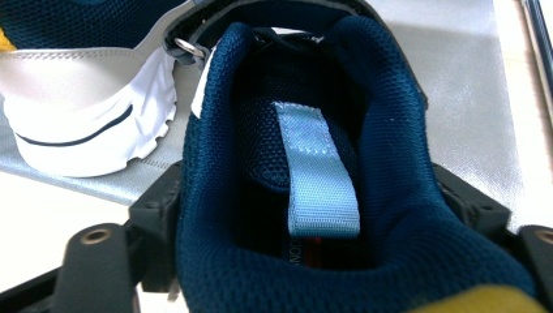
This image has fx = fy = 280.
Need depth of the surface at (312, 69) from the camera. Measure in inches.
3.5 inches
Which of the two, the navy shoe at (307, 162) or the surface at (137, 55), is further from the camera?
The surface at (137, 55)
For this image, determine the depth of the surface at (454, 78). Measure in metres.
0.195 metres
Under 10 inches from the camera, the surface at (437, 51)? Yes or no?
Yes
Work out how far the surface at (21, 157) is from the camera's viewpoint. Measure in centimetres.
16.7 centimetres
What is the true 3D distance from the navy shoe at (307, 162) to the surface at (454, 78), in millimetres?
174 millimetres
